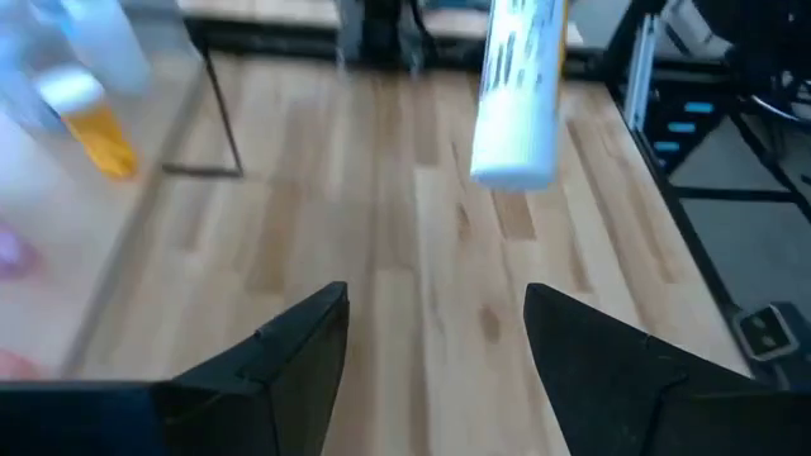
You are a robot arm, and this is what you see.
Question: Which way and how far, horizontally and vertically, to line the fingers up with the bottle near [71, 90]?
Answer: 0.192 m left, 0.052 m up

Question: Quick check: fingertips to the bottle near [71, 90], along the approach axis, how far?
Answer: Around 0.134 m

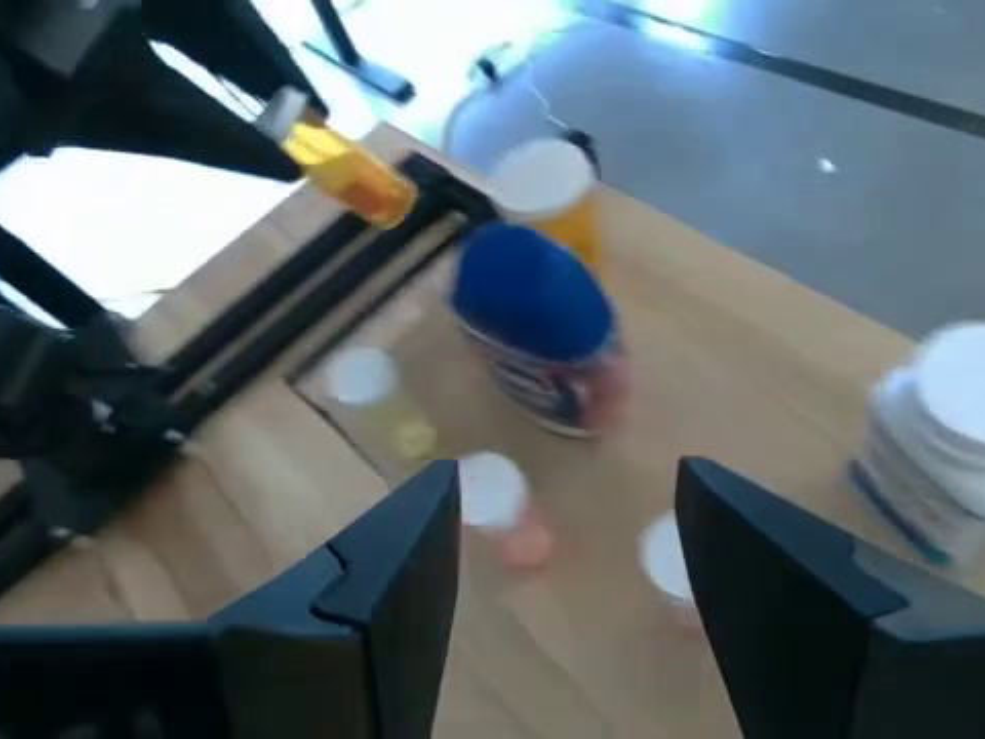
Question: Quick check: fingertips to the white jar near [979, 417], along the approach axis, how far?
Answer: Around 0.062 m

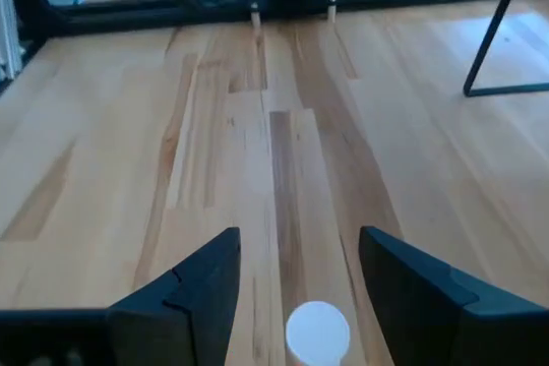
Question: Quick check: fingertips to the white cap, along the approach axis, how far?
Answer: Around 0.007 m

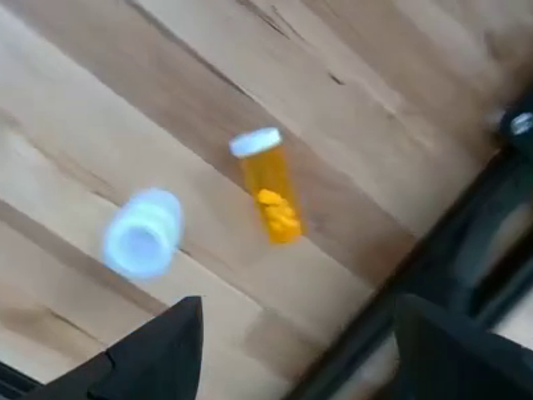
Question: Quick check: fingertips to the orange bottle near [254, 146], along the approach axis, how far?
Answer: Around 0.135 m

